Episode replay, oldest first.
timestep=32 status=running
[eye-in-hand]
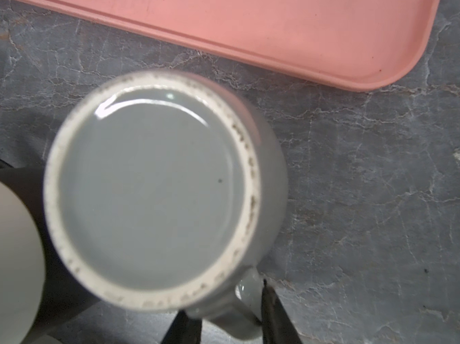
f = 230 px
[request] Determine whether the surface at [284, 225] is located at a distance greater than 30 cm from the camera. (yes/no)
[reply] No
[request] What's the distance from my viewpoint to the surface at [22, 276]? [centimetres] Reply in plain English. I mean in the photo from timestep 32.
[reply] The camera is separated from the surface at [22, 276] by 8.2 cm.
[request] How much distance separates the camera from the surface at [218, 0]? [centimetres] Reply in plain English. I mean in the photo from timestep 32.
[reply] The estimated depth of the surface at [218, 0] from the camera is 15.5 cm.
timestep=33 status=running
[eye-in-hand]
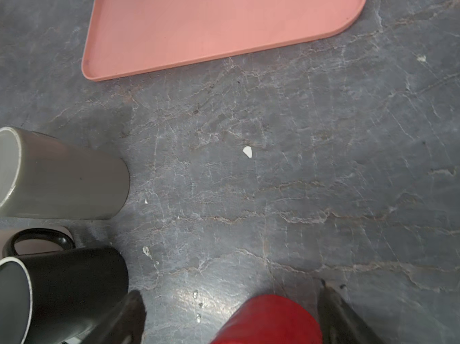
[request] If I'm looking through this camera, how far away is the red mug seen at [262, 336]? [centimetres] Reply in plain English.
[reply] From where the picture was taken, the red mug seen at [262, 336] is about 13.7 cm away.
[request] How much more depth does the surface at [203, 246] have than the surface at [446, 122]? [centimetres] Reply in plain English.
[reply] The surface at [203, 246] is farther from the camera than the surface at [446, 122] by 6.0 cm.
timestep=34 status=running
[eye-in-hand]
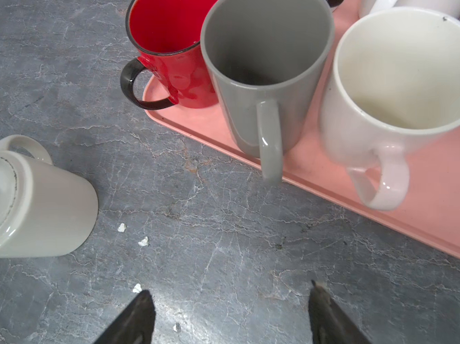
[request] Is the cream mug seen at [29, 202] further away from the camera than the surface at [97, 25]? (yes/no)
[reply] No
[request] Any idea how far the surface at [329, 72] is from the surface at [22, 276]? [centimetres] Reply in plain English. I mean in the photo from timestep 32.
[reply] The direct distance between the surface at [329, 72] and the surface at [22, 276] works out to 17.8 cm.
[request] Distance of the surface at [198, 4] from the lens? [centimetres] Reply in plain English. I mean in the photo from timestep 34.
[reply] From the lens, the surface at [198, 4] is about 22.5 cm away.
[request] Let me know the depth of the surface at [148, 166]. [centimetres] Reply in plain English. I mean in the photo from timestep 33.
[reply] The distance from the camera to the surface at [148, 166] comes out to 28.6 cm.
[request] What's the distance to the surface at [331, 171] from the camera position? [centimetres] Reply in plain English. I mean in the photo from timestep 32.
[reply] The depth of the surface at [331, 171] is 14.8 cm.
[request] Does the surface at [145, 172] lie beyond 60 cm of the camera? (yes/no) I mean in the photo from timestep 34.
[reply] No
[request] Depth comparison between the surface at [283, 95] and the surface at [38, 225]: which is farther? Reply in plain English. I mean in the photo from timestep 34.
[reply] Looking at the surface at [283, 95] and the surface at [38, 225], the one further back is the surface at [38, 225].
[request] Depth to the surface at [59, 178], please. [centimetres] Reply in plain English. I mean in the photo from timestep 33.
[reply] The camera is separated from the surface at [59, 178] by 21.4 cm.
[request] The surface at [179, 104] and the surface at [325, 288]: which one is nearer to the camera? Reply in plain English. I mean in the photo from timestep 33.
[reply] Comparing the surface at [179, 104] with the surface at [325, 288], the nearer to the camera is the surface at [325, 288].
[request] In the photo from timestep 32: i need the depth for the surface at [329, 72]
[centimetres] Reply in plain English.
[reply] The surface at [329, 72] appears at a camera distance of 14.6 cm.
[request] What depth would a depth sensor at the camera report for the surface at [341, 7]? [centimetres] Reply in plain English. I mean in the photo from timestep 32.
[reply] The distance from the camera to the surface at [341, 7] is 14.7 cm.
